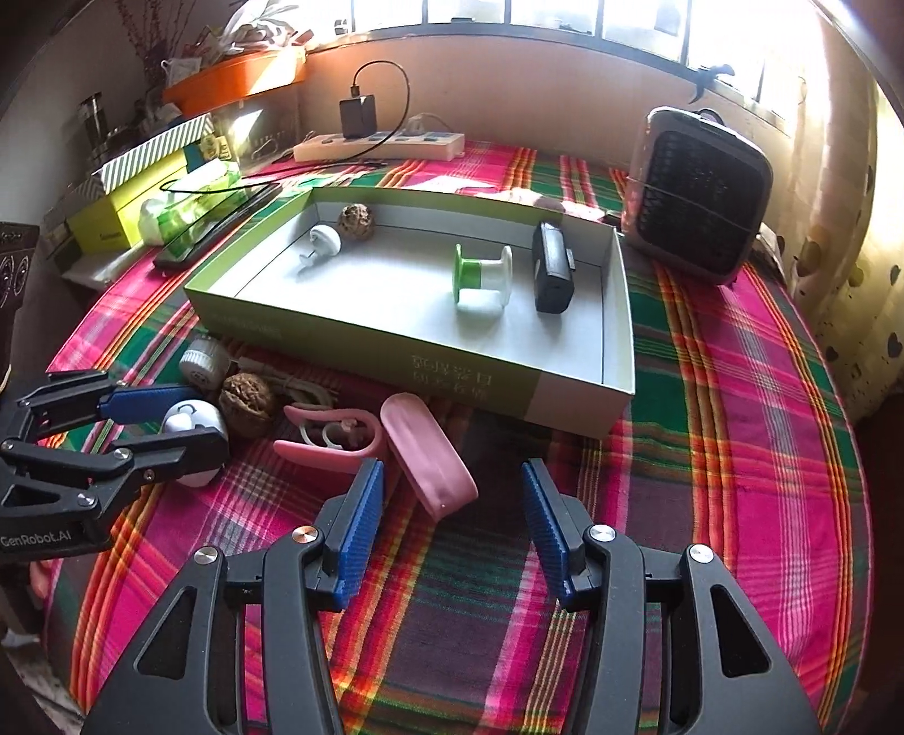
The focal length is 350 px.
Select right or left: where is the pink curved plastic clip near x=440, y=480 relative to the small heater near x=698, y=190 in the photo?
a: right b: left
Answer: b: left
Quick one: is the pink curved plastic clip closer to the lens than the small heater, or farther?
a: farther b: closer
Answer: b: closer
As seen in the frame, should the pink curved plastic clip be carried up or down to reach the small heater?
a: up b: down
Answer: a: up
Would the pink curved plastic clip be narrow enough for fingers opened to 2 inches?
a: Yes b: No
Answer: a: Yes
